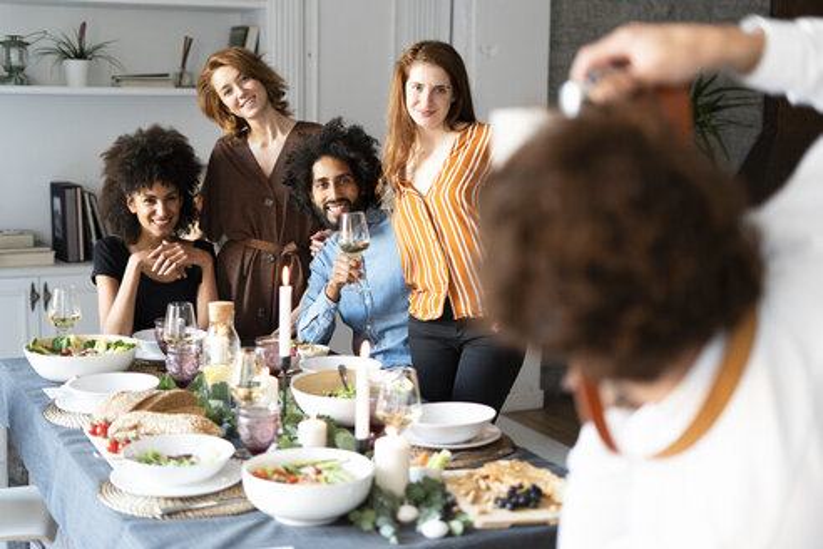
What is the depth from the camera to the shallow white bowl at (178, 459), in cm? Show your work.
Opposite edges: (121, 455), (232, 455)
Actual size parallel to the image plane ≈ 19.0 cm
Size in the image = 232 − 121 = 111 px
Focal length ≈ 1040 px
Depth = focal length × actual size / size in the image = 1040 × 19.0 / 111 = 178.0 cm
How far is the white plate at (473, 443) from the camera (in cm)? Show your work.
Opposite edges: (411, 445), (502, 434)
Actual size parallel to the image plane ≈ 17.4 cm
Size in the image = √((502 − 411)² + (445 − 434)²) = 92 px
Depth = focal length × actual size / size in the image = 1040 × 17.4 / 92 = 196.7 cm
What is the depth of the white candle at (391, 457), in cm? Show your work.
Opposite edges: (393, 427), (390, 493)
Actual size parallel to the image plane ≈ 10.5 cm
Size in the image = √((393 − 390)² + (493 − 427)²) = 66 px
Depth = focal length × actual size / size in the image = 1040 × 10.5 / 66 = 165.5 cm
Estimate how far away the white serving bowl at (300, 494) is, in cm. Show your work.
Opposite edges: (242, 486), (372, 486)
Actual size parallel to the image plane ≈ 19.5 cm
Size in the image = 372 − 242 = 130 px
Depth = focal length × actual size / size in the image = 1040 × 19.5 / 130 = 156.0 cm
